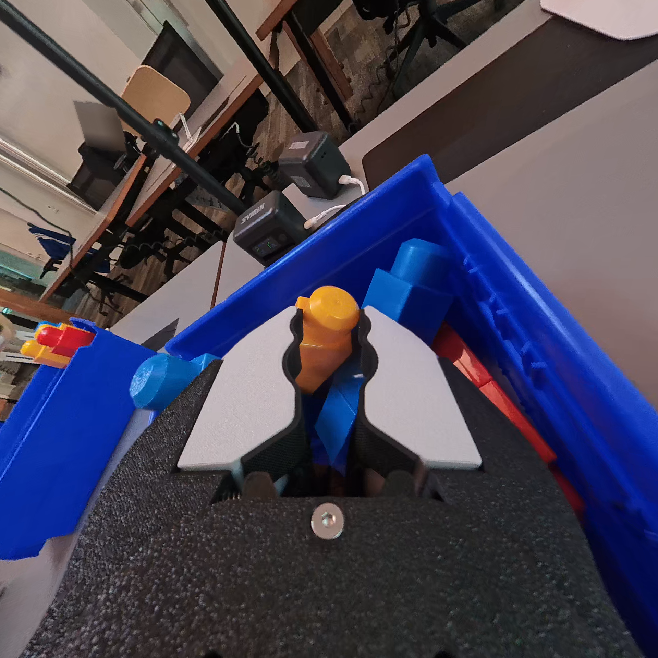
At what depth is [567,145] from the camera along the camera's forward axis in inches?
7.81

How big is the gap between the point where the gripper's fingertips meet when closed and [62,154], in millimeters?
5934

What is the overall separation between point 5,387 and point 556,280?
7146 millimetres

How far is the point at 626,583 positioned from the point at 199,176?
584 mm

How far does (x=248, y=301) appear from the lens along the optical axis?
179 mm

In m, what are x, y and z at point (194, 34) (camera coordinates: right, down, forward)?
(-2.175, -4.757, 4.464)

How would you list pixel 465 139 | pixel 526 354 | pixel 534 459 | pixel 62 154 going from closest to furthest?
pixel 534 459
pixel 526 354
pixel 465 139
pixel 62 154

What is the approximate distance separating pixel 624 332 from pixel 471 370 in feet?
0.257

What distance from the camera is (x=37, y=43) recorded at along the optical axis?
313mm

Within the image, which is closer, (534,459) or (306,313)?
(534,459)

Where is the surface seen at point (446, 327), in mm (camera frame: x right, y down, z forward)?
(69, -1, 162)

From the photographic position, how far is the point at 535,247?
18.3 cm

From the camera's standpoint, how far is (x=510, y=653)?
3.6cm

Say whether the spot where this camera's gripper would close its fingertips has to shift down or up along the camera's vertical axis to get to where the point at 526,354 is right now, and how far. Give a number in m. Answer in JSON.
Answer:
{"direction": "down", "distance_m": 0.018}

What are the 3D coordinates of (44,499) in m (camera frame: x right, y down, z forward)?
(-0.359, 0.215, 0.348)

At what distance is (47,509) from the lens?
1.155ft

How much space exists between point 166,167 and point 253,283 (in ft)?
6.118

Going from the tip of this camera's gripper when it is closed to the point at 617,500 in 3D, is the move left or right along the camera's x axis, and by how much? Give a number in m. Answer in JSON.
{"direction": "right", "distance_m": 0.080}

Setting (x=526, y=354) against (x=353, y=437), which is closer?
(x=526, y=354)

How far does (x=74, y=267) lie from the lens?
6.616 ft

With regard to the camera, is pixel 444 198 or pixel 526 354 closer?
pixel 526 354

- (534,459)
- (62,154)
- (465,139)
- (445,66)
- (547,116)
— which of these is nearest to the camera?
(534,459)

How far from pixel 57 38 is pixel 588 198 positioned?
5301mm

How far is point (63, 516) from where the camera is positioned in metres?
0.366

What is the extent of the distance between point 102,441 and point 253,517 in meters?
0.478

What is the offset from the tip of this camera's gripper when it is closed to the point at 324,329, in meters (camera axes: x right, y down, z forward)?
(-0.003, 0.009, -0.013)

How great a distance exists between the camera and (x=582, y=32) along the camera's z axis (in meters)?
0.232
